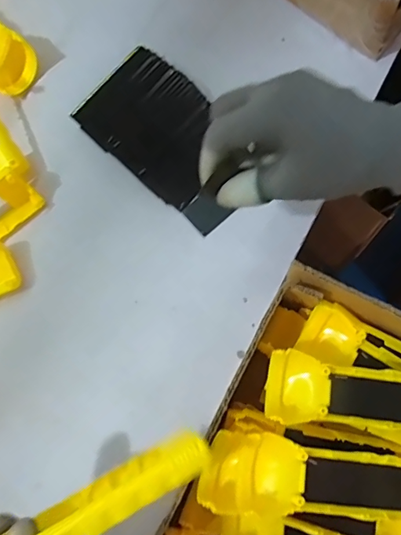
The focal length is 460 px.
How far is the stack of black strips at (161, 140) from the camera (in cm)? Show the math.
Edges: (103, 81), (233, 211)
Real size ~ 15.9 cm
Apparent size = sqrt((233 - 103)**2 + (211 - 81)**2) = 184 px
Depth = focal length * real size / apparent size = 460 * 15.9 / 184 = 39.8 cm
